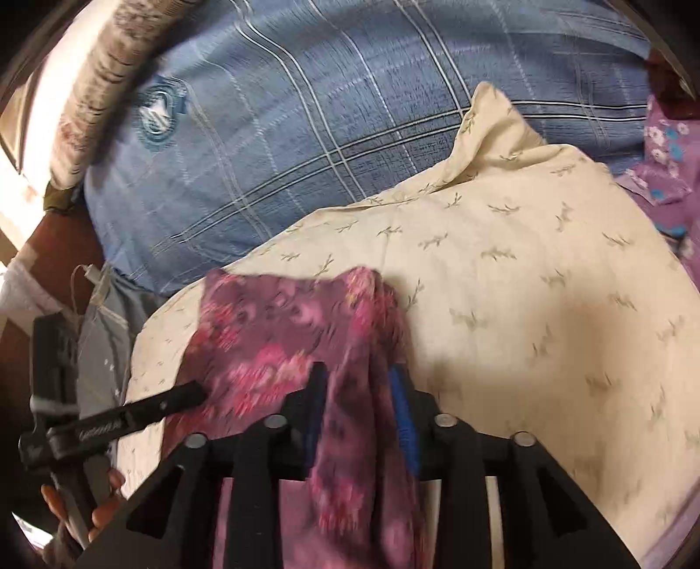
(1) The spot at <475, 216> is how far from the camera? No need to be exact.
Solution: Around 201 millimetres.
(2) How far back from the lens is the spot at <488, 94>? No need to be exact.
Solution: Around 170 millimetres.
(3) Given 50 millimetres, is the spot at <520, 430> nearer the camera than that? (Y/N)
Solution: N.
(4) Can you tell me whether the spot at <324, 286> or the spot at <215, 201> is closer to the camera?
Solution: The spot at <324, 286>.
